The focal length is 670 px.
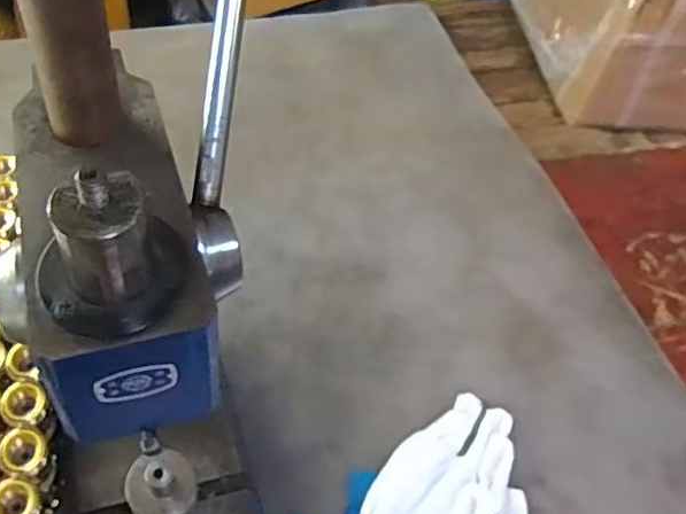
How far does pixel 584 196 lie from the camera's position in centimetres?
72.3

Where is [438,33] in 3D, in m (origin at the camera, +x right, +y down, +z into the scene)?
(0.120, -0.287, 0.869)

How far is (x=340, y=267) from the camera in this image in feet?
2.111

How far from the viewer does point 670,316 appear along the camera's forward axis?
66.0 centimetres

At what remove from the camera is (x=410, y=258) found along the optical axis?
653 millimetres

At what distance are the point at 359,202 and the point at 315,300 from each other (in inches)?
4.76

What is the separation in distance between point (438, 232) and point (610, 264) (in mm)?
154

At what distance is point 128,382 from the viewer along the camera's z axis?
0.247m

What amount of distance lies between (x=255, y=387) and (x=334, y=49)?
0.465 m

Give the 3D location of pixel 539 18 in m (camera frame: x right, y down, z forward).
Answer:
(0.239, -0.299, 0.866)

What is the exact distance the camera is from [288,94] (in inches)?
30.45

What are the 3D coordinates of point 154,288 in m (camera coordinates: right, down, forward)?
(-0.067, 0.011, 0.236)

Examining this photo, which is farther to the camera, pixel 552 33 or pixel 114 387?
pixel 552 33

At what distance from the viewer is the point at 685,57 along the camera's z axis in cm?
74.0

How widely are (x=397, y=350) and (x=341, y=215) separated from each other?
14.7 cm

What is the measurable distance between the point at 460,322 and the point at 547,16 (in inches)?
17.43

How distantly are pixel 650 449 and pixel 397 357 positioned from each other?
0.188 metres

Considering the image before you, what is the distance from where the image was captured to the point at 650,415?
0.589 metres

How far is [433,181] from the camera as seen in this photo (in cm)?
71.1

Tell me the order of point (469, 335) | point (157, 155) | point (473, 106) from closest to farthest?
point (157, 155) → point (469, 335) → point (473, 106)

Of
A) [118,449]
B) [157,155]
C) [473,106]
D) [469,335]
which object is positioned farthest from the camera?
[473,106]

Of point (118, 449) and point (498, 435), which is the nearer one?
point (118, 449)
